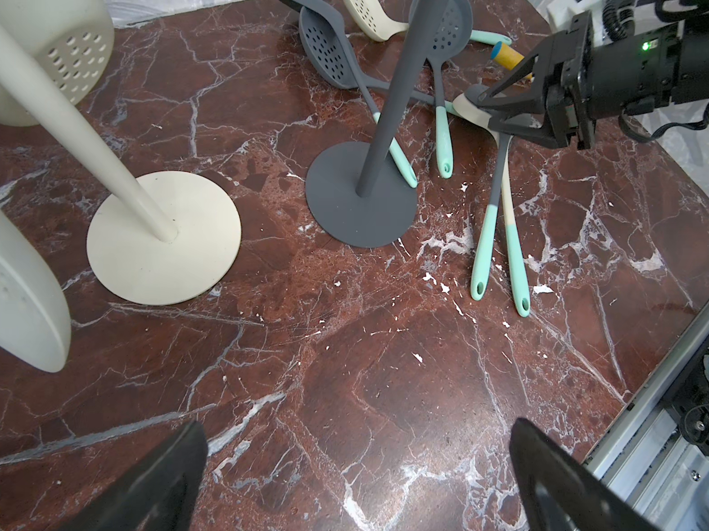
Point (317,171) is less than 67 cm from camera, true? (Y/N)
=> Y
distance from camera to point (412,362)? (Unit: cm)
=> Roughly 32.0 cm from the viewpoint.
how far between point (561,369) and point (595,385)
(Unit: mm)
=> Around 45 mm.
